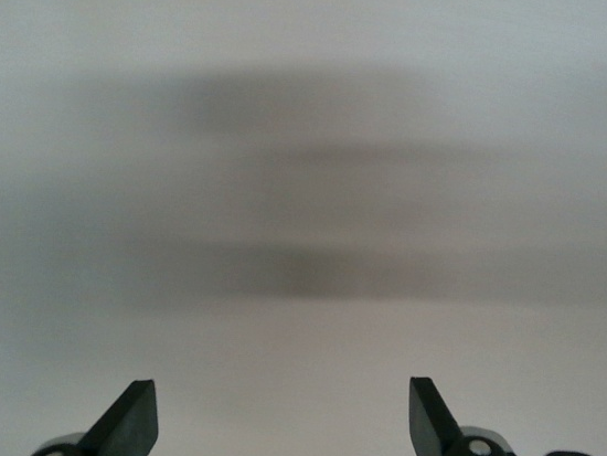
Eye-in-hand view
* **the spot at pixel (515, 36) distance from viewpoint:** 19.3cm
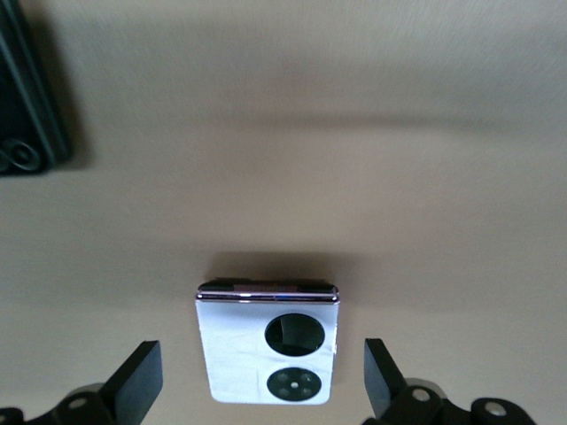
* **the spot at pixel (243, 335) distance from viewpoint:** 18.4cm
